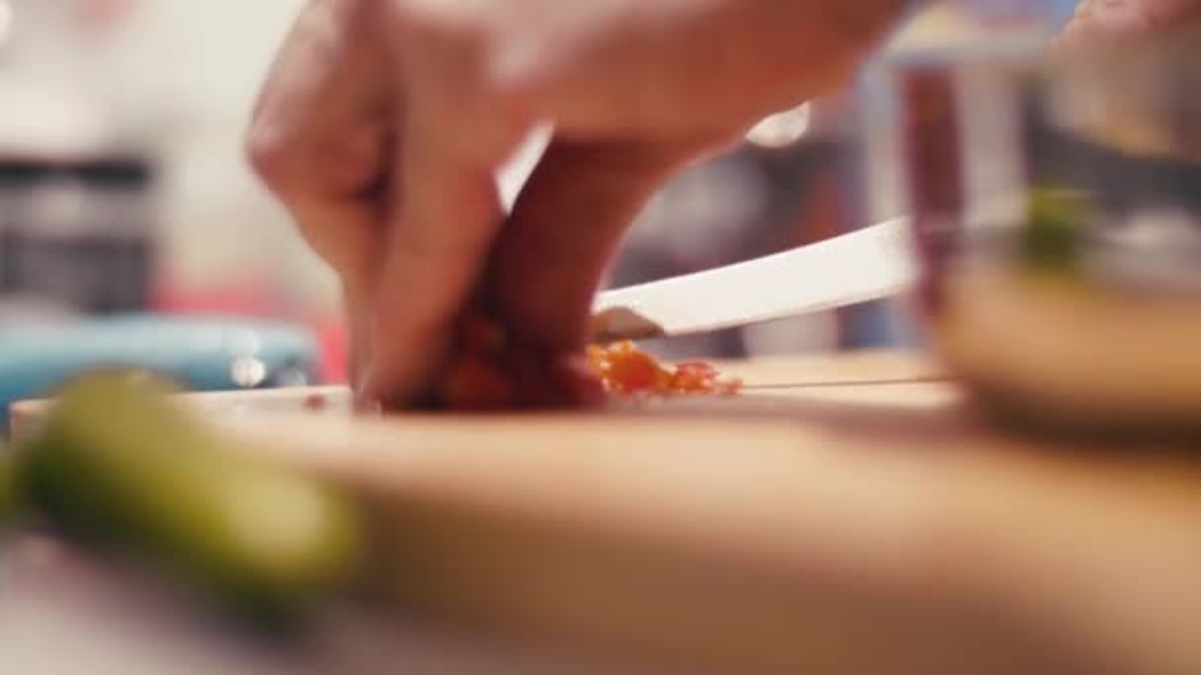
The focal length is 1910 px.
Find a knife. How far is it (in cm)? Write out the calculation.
Pixel: (763, 289)
Endpoints: (589, 328), (913, 253)
Size in the image = sqrt((913 - 589)^2 + (328 - 253)^2) = 333 px
Actual size ≈ 13.1 cm
Depth = focal length * actual size / size in the image = 1910 * 13.1 / 333 = 75.1 cm
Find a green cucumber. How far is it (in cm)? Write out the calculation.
Pixel: (184, 498)
Endpoints: (38, 435), (354, 569)
Size in the image = sqrt((354 - 38)^2 + (569 - 435)^2) = 343 px
Actual size ≈ 7.9 cm
Depth = focal length * actual size / size in the image = 1910 * 7.9 / 343 = 44.0 cm
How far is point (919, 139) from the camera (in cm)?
54.9
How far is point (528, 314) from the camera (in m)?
0.632
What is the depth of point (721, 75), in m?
0.502
